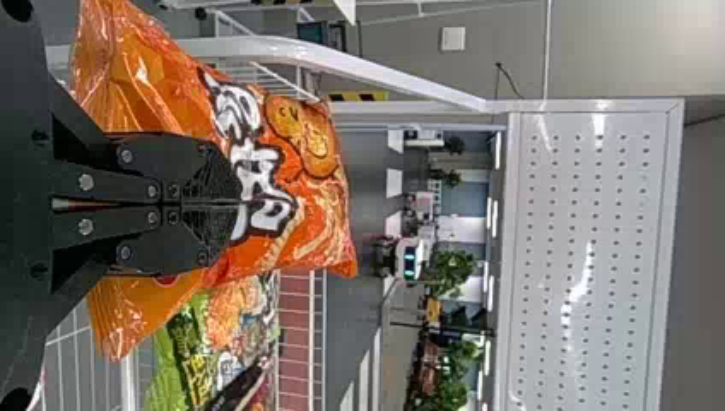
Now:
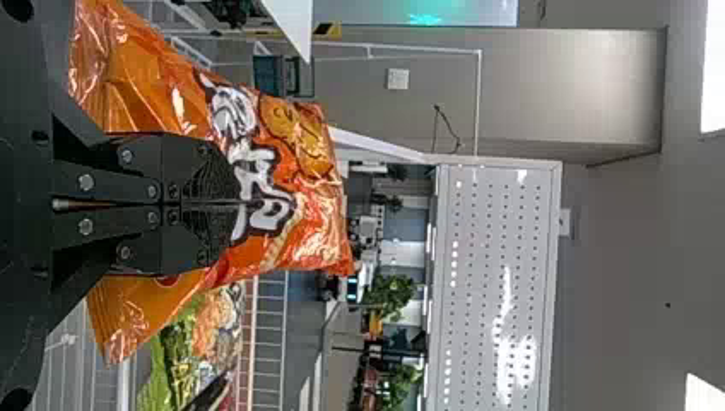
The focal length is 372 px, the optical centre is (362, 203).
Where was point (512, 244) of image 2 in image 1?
[608, 210]
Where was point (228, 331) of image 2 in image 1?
[256, 317]
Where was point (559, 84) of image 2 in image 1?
[650, 27]
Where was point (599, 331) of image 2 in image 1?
[694, 315]
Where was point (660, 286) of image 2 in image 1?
out of view
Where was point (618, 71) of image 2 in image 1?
out of view
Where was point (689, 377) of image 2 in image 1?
out of view
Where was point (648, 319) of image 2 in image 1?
out of view
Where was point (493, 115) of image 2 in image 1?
[565, 70]
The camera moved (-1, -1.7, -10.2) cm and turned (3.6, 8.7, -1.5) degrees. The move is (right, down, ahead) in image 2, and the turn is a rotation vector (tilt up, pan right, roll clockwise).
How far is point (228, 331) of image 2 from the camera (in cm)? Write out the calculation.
In image 1: (256, 317)
Lens distortion: small
With the camera's turn undone = (256, 317) rotated by (-3.6, -8.7, 1.5) degrees = (185, 347)
Parallax in x = 185 − 228 = -43 px
Pixels from centre = 185 − 362 = -177 px
Depth = (focal length × move right − pixels from centre × move ahead) ÷ parallax = (372 × (-1) − (-177) × (-10.2)) ÷ (-43) = (-372 − 1805.4) ÷ (-43) = -2177.4 ÷ (-43) = 50.6 cm
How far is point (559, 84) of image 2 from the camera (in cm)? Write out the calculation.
In image 1: (650, 27)
Lens distortion: small
With the camera's turn undone = (650, 27) rotated by (-3.6, -8.7, 1.5) degrees = (567, 76)
Parallax in x = 567 − 559 = 8 px, too small to triangulate
Depth by eye ≈ 211.6 cm
